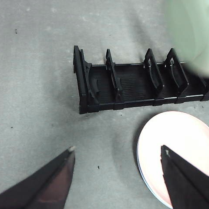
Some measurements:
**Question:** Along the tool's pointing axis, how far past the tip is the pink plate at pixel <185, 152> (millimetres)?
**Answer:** 260 millimetres

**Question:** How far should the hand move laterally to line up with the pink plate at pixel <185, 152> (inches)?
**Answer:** right: 6 inches

